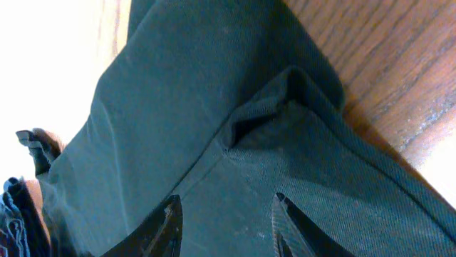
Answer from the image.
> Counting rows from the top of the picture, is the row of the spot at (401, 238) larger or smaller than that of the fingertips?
larger
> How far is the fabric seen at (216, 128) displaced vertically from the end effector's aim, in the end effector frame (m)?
up: 0.009 m
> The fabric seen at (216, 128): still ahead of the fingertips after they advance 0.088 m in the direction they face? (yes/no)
no
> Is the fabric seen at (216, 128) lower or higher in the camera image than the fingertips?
higher
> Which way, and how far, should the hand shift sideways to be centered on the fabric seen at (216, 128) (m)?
left: 0.006 m
